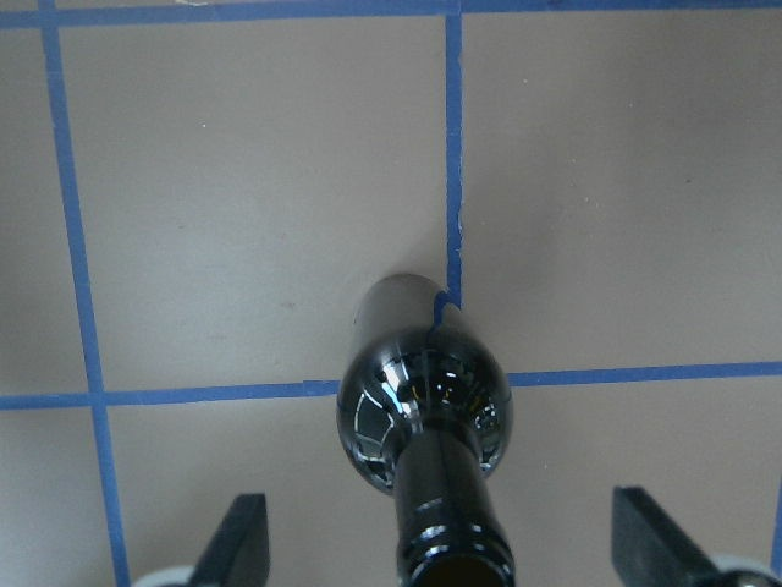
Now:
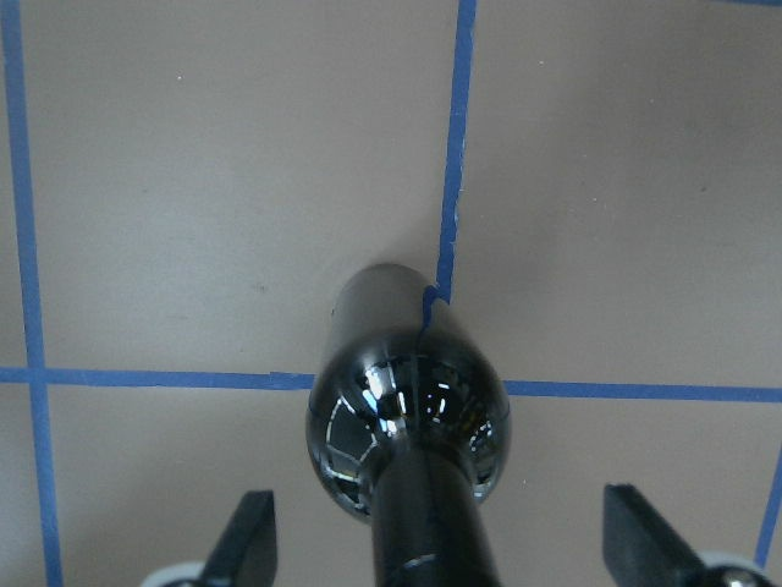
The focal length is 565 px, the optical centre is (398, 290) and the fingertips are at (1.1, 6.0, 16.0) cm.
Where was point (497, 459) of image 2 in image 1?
[501, 436]
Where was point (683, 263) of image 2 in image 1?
[676, 251]
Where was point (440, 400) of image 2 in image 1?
[448, 387]
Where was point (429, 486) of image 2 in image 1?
[440, 457]
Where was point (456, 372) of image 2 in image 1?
[462, 362]
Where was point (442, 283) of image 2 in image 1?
[453, 288]
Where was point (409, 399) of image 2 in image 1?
[422, 386]
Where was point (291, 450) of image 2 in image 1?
[327, 450]
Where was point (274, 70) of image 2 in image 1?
[284, 110]
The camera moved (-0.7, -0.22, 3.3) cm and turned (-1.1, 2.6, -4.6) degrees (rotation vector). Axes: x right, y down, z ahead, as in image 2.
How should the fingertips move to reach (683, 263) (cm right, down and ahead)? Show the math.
In image 1: (676, 251)
Lens distortion: small
With the camera's turn undone = (676, 251) rotated by (1.1, -2.6, 4.6) degrees = (648, 262)
Shift in x = 648 − 683 = -35 px
Pixels from centre = 648 − 398 = 250 px
Depth = (focal length × move right − pixels from centre × move ahead) / shift = (565 × (-0.7) − 250 × 3.3) / (-35) = (-395.5 − 825) / (-35) = -1220.5 / (-35) = 34.9 cm
Right of the camera = (x − centre x) × depth / focal length = (683 − 398) × 34.9 / 565 = 17.6 cm
Down from the camera = (y − centre y) × depth / focal length = (263 − 290) × 34.9 / 565 = -1.7 cm
Offset = (right, down, depth) − fingertips = (17.6, -1.7, 34.9) − (1.1, 6.0, 16.0) = (16.5, -7.7, 18.9) cm
Is that point where the fingertips would close? no
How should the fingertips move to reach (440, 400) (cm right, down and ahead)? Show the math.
In image 1: (448, 387)
Lens distortion: small
With the camera's turn undone = (448, 387) rotated by (1.1, -2.6, 4.6) degrees = (415, 378)
Shift in x = 415 − 440 = -25 px
Pixels from centre = 415 − 398 = 17 px
Depth = (focal length × move right − pixels from centre × move ahead) / shift = (565 × (-0.7) − 17 × 3.3) / (-25) = (-395.5 − 56.1) / (-25) = -451.6 / (-25) = 18.1 cm
Right of the camera = (x − centre x) × depth / focal length = (440 − 398) × 18.1 / 565 = 1.3 cm
Down from the camera = (y − centre y) × depth / focal length = (400 − 290) × 18.1 / 565 = 3.5 cm
Offset = (right, down, depth) − fingertips = (1.3, 3.5, 18.1) − (1.1, 6.0, 16.0) = (0.2, -2.5, 2.1) cm
Is that point where the fingertips would close? no
